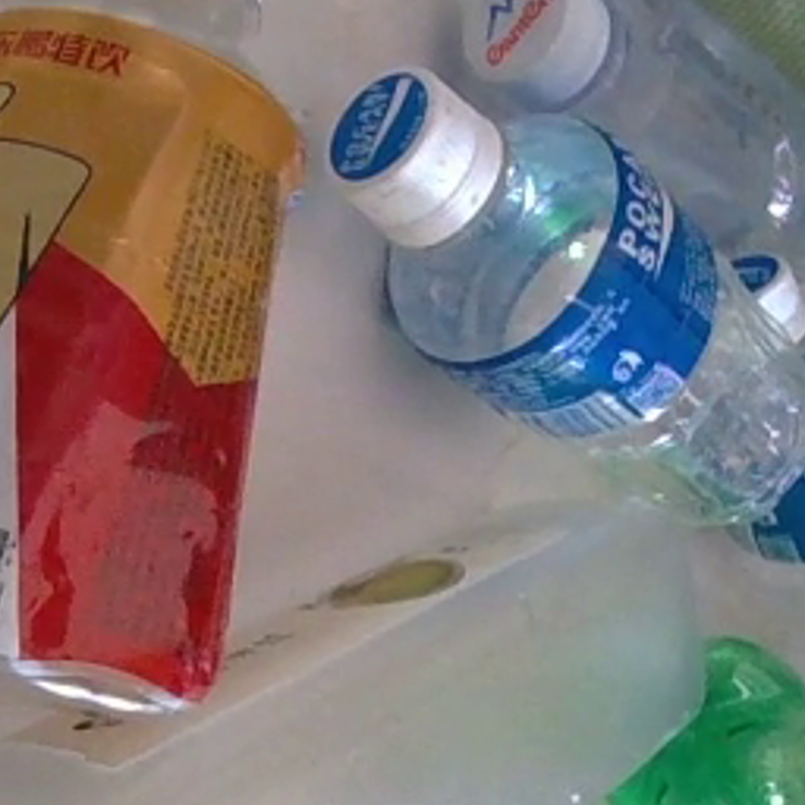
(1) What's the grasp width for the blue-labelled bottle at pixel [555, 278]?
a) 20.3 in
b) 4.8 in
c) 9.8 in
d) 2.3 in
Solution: d) 2.3 in
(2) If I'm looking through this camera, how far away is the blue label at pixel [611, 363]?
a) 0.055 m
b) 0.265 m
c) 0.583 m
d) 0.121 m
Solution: b) 0.265 m
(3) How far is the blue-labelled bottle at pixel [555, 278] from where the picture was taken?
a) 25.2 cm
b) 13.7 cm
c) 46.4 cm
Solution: a) 25.2 cm
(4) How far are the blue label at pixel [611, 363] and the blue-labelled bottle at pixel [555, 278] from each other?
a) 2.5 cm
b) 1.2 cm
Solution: a) 2.5 cm
